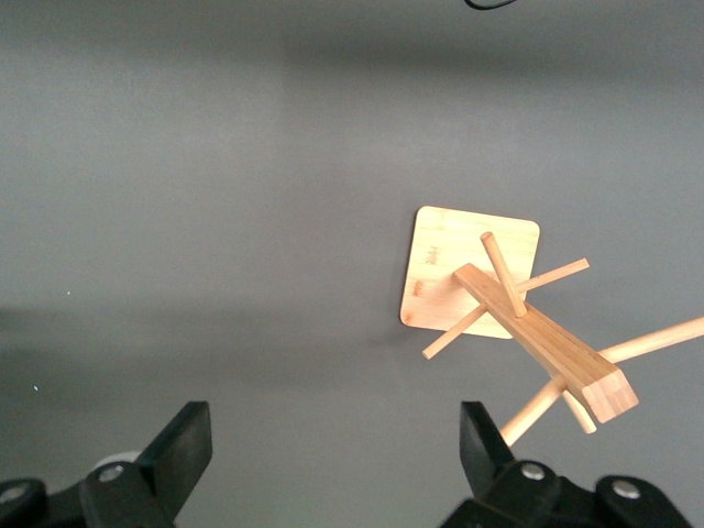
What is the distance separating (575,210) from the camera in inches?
21.85

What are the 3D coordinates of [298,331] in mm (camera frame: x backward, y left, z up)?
(-584, 78, -90)

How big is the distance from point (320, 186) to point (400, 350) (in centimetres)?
24.7

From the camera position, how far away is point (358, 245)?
0.564 meters

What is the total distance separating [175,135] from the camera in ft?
1.772

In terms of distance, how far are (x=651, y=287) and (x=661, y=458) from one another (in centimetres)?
25.9

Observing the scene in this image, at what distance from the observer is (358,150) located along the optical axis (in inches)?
21.36

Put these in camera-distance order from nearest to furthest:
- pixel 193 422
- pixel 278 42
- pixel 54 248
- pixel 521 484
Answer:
1. pixel 521 484
2. pixel 193 422
3. pixel 278 42
4. pixel 54 248

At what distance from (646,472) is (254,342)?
60.0cm

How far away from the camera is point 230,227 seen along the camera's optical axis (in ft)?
1.837

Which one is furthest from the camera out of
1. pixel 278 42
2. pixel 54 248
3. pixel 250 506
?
pixel 250 506

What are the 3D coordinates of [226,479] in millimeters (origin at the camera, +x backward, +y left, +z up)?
(-623, 190, -315)

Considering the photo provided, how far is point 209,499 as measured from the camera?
629 millimetres

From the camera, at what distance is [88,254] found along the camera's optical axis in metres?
0.567

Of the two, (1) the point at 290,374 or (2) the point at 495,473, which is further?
(1) the point at 290,374

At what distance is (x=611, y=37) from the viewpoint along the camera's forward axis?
519mm

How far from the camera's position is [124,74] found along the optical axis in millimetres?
528

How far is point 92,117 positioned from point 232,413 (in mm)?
435

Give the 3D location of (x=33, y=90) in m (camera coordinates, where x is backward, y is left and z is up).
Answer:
(-0.532, 0.405, 0.221)

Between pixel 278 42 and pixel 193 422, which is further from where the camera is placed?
pixel 278 42

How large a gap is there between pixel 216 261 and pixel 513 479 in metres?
0.520

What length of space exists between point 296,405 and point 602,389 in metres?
0.450

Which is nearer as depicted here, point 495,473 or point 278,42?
point 495,473
